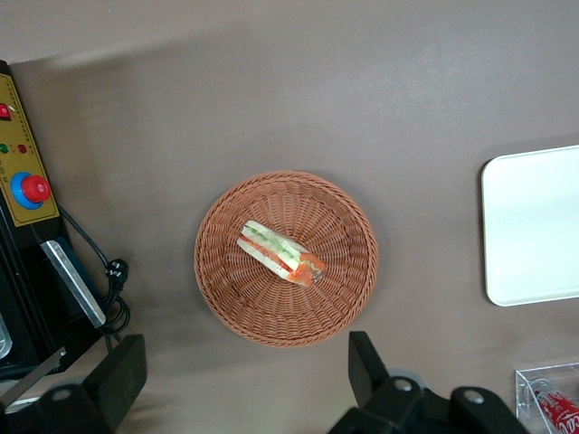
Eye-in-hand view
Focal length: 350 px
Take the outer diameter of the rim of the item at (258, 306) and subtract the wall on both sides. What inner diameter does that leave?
~273 millimeters
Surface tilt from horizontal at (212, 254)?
~56°
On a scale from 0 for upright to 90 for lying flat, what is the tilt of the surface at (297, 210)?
~88°
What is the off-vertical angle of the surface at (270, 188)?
~35°
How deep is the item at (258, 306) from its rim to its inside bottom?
~42 millimeters
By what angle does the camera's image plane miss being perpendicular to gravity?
~10°
